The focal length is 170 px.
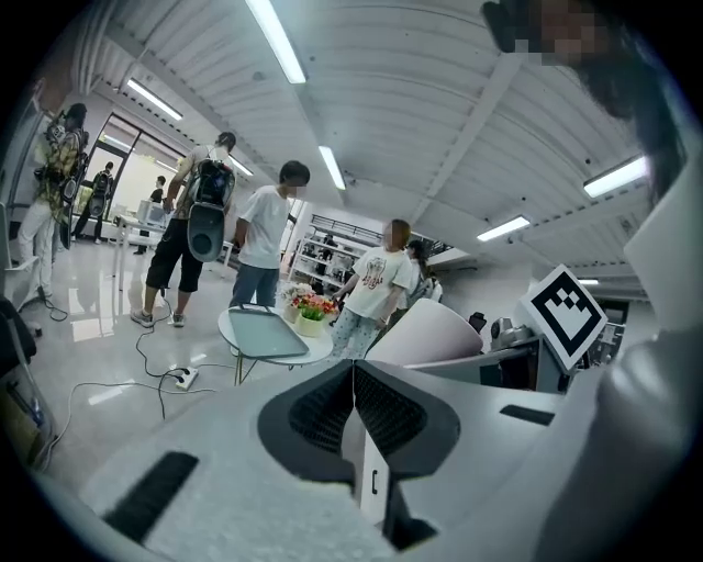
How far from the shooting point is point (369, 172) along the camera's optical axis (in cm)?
282.5

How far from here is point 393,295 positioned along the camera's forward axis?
4.488 ft

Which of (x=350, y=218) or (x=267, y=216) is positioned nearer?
(x=267, y=216)

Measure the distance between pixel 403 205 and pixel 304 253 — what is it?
8.965ft

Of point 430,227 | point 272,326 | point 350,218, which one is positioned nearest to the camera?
point 272,326

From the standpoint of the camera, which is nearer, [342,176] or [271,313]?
[271,313]

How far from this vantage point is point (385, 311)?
1.387 m

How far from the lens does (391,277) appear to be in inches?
53.27

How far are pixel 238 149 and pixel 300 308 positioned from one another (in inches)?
157.63

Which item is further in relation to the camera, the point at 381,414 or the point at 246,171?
the point at 246,171

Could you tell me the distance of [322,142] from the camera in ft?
6.972

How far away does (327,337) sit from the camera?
752mm

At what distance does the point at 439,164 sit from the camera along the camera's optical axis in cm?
195.7

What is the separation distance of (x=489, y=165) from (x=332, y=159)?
7.232 feet

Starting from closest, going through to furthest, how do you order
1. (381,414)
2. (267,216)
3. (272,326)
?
(381,414) → (272,326) → (267,216)

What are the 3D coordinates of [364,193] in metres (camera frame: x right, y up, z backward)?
(0.299, 2.073, -3.726)

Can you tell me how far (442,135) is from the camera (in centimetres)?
146.7

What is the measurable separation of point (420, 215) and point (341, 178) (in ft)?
6.454

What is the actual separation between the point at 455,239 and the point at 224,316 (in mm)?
5118

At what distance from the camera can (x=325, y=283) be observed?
455.9 cm

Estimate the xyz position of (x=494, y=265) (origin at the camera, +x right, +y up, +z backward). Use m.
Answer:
(4.307, 0.438, -4.079)

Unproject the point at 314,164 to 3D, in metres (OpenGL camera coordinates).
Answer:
(-0.773, 2.422, -3.019)

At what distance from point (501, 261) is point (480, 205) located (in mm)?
2608
